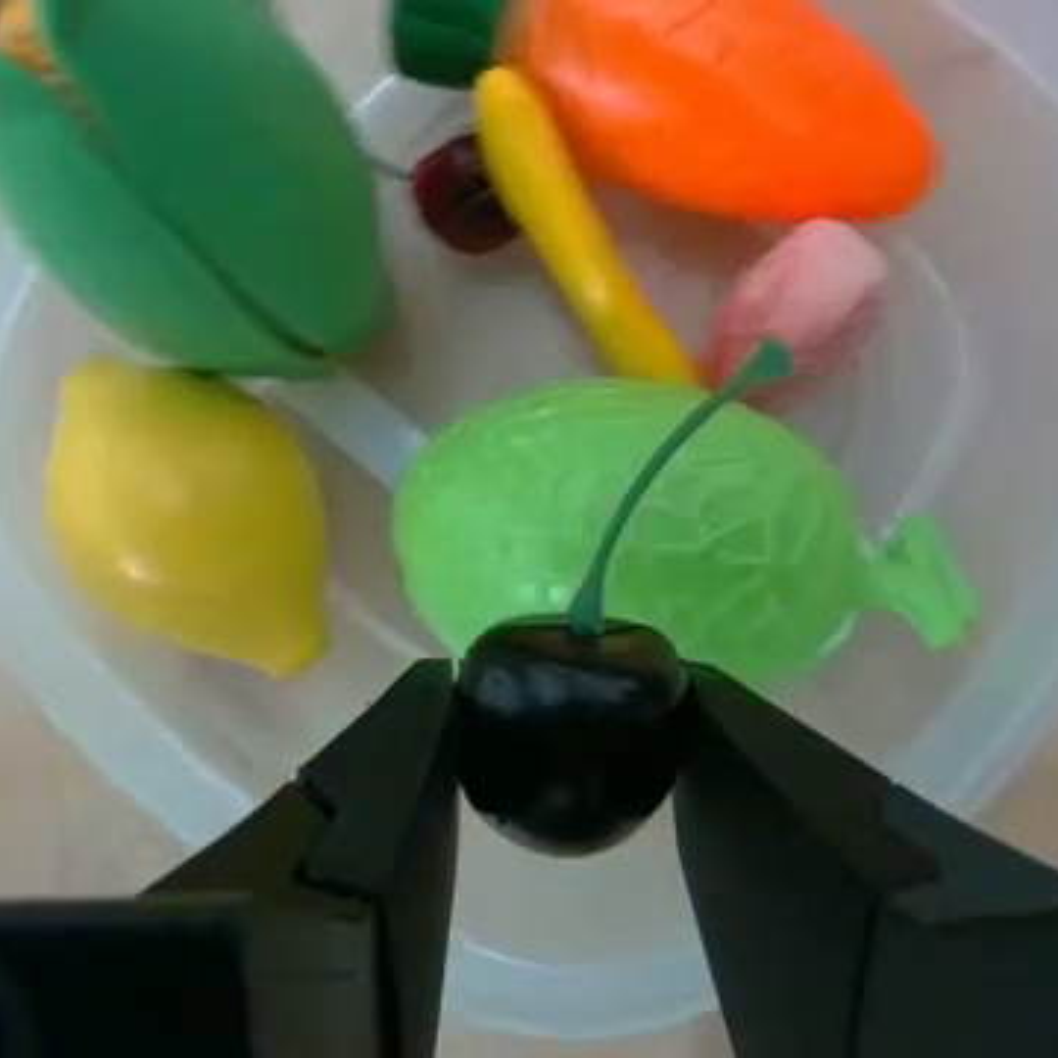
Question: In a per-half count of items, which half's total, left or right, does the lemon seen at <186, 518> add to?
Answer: left

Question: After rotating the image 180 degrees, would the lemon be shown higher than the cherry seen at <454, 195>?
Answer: yes

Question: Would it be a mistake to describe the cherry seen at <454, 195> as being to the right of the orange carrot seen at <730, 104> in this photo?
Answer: yes

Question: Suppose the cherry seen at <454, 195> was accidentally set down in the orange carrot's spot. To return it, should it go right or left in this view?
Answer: left

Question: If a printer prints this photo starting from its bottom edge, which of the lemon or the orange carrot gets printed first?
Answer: the lemon

